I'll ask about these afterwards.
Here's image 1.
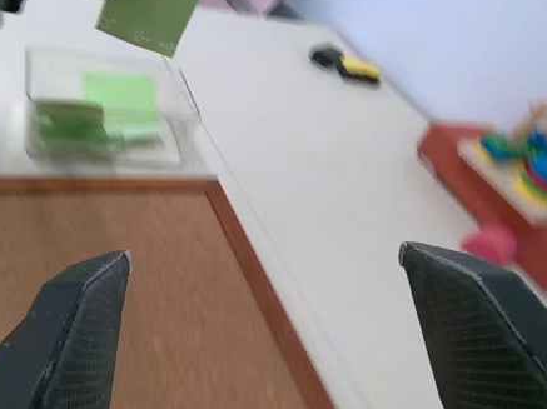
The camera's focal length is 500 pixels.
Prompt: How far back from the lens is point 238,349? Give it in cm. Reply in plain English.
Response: Point 238,349 sits 31.4cm from the camera.

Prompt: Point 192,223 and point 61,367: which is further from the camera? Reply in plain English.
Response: In terms of distance to the camera, between point 192,223 and point 61,367 the larger belongs to point 192,223.

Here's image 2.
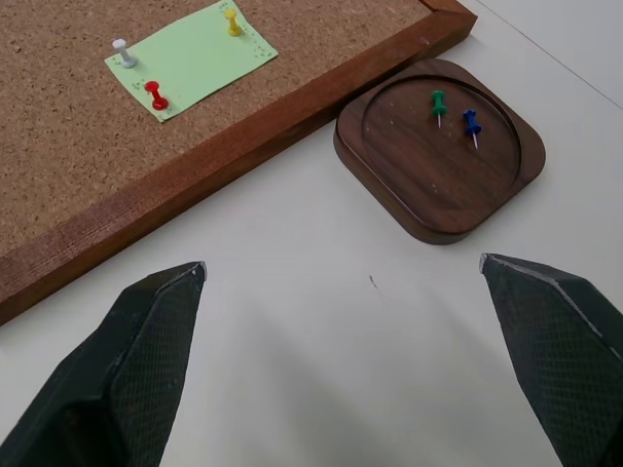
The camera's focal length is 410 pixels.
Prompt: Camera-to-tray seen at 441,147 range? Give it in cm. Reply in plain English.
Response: The tray seen at 441,147 has a depth from the camera of 20.2cm.

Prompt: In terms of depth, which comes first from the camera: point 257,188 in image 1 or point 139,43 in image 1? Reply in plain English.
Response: The nearer to the camera, of point 257,188 in image 1 and point 139,43 in image 1, is point 139,43 in image 1.

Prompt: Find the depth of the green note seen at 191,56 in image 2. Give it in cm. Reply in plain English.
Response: The green note seen at 191,56 in image 2 sits 20.9cm from the camera.

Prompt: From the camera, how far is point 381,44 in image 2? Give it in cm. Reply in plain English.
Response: The camera is separated from point 381,44 in image 2 by 21.9cm.

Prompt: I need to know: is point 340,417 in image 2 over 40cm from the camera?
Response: No

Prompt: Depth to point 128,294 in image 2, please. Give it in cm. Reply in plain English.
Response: Relative to the camera, point 128,294 in image 2 sits at a depth of 7.5cm.

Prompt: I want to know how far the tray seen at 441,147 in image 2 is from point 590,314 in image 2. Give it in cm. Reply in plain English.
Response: The vector from the tray seen at 441,147 in image 2 to point 590,314 in image 2 has a length of 14.7cm.

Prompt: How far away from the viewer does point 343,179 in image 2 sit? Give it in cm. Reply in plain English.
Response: Along the camera's viewing axis, point 343,179 in image 2 is 20.3cm out.

